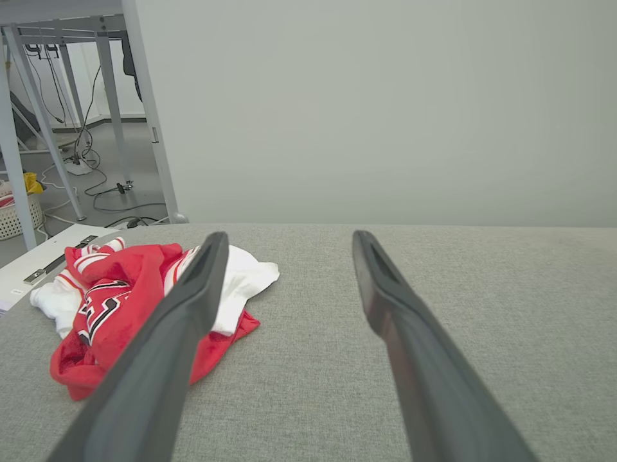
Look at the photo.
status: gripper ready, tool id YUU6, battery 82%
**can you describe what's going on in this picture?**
two dark gripper fingers reach out over a grey textured surface, with a crumpled red and white piece of clothing lying on the left. a plain pale panel stands behind it. off to the upper left there's a metal frame with cables on the floor.

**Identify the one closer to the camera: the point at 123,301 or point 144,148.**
That would be the point at 123,301.

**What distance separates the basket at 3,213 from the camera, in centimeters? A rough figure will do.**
It's roughly 103 cm from the lens.

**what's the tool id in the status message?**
the tool id is YUU6.

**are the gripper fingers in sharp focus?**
no, they look soft and blurry.

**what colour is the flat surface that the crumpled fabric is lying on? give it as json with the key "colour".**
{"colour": "grey"}

